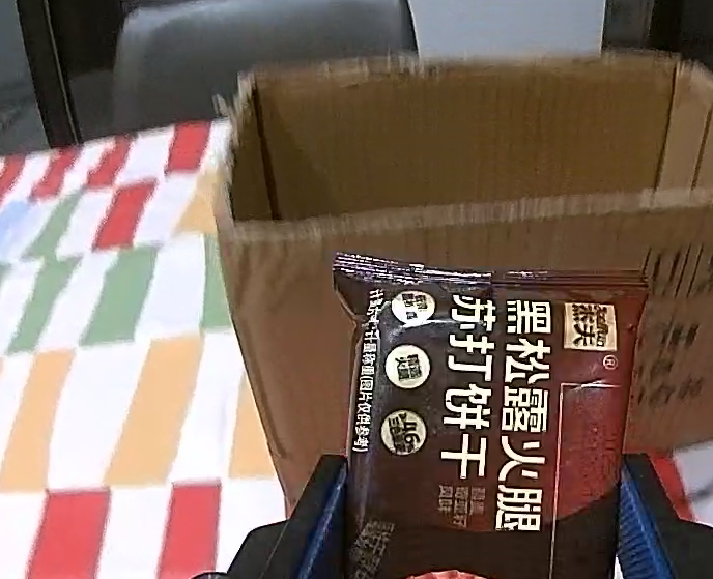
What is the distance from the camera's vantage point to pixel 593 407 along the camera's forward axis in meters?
0.107

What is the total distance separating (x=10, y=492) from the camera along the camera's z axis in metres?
0.299

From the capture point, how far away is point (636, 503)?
96mm

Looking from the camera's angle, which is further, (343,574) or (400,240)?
(400,240)

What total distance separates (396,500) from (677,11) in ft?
12.445

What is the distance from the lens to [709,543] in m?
0.081

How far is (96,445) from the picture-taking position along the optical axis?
322 mm

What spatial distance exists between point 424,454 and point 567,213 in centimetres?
10.5

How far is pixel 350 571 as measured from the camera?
106 millimetres

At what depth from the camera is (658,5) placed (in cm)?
306.2

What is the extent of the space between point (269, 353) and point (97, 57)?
11.808 ft

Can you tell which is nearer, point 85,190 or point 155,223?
point 155,223

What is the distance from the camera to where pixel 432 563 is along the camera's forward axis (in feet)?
0.341

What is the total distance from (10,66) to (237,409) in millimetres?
2135

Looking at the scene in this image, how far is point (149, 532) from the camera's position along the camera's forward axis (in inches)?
10.92

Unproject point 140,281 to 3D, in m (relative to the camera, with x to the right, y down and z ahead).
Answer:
(-0.155, -0.006, 0.438)

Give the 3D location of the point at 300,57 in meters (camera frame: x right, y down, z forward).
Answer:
(-0.075, -0.276, 0.729)

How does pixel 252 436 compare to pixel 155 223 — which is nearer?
pixel 252 436

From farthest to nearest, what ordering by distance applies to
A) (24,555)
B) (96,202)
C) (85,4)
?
(85,4)
(96,202)
(24,555)

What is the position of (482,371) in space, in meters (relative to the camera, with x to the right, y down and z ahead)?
(0.022, 0.015, 0.112)

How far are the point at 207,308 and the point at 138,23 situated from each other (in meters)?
0.492

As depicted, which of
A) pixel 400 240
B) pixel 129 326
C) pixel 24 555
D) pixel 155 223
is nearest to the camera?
pixel 400 240

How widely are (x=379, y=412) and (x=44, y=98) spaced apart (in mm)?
1666
